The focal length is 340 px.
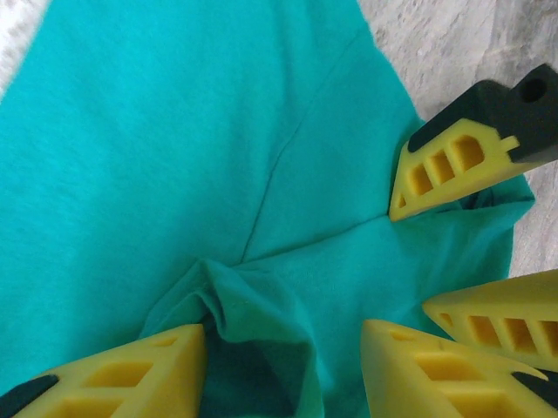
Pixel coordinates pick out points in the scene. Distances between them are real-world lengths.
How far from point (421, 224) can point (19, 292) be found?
0.149 meters

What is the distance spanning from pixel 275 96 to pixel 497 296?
10.4 cm

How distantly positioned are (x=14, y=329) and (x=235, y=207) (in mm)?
69

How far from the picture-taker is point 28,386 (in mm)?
62

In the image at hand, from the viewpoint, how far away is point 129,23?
9.2 centimetres

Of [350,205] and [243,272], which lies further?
[350,205]

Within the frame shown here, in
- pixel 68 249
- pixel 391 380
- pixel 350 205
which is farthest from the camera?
pixel 350 205

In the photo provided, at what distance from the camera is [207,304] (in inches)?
3.89

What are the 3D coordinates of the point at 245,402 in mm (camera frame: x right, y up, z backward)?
(-12, -65, -114)

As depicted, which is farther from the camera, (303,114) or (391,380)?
(303,114)

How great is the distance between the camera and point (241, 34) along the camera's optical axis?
109 millimetres

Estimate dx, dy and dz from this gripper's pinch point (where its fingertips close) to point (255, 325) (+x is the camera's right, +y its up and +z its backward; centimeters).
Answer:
(-0.8, 0.0, -1.0)

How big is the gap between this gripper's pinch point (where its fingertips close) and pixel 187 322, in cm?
2.9

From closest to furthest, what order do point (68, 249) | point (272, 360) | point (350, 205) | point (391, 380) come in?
point (391, 380) < point (68, 249) < point (272, 360) < point (350, 205)

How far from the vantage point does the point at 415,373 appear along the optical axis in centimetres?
6.4

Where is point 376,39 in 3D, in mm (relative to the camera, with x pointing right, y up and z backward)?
(41, 72, -144)

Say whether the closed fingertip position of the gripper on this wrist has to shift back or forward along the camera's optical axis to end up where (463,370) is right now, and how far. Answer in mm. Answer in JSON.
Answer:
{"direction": "back", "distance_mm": 24}

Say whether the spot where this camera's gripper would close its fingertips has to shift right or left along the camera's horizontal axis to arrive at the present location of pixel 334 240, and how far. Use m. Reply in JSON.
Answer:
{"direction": "right", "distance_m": 0.020}

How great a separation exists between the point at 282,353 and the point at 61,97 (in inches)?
3.87

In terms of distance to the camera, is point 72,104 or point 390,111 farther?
point 390,111

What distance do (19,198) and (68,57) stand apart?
3.8 cm

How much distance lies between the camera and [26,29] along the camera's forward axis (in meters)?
0.084

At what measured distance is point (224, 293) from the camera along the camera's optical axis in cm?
10.0

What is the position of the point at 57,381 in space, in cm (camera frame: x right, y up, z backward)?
(-4.2, -3.2, -6.3)

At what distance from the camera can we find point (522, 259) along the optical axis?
238 mm

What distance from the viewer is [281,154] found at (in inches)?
4.83

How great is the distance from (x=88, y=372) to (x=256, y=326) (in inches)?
1.91
